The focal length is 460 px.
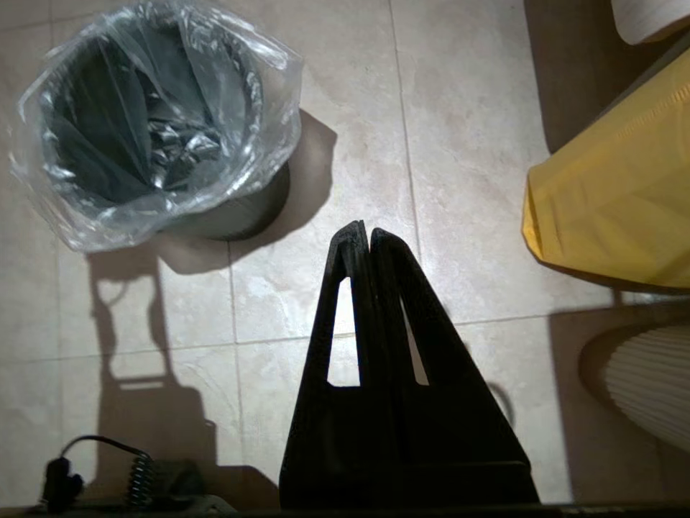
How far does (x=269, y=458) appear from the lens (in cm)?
71.0

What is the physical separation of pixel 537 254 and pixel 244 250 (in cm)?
44.8

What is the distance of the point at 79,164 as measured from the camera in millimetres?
516

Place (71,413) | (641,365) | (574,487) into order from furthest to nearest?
1. (71,413)
2. (574,487)
3. (641,365)

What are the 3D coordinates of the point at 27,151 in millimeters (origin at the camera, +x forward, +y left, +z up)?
(483, 337, 114)

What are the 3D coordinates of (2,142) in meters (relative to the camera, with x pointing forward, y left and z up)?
(0.817, 0.616, 0.210)

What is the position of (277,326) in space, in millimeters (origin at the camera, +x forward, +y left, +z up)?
(732, 107, -107)

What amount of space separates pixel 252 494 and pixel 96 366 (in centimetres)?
32.8

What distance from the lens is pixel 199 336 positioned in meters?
0.743

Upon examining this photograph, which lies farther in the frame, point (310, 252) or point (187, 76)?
point (310, 252)

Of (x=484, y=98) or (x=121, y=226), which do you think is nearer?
(x=121, y=226)

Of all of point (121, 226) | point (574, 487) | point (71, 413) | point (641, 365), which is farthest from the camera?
point (71, 413)

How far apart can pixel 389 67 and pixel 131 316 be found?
58.2 cm

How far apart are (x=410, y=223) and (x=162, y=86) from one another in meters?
0.396

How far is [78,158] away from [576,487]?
786mm

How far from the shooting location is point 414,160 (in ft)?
2.402

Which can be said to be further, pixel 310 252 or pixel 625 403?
pixel 310 252

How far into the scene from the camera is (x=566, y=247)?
1.991 feet

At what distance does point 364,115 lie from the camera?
749mm

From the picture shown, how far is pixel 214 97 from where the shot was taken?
53.9cm

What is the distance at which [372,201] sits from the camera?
2.417ft

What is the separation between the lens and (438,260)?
71.7 centimetres

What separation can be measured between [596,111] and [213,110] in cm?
55.8
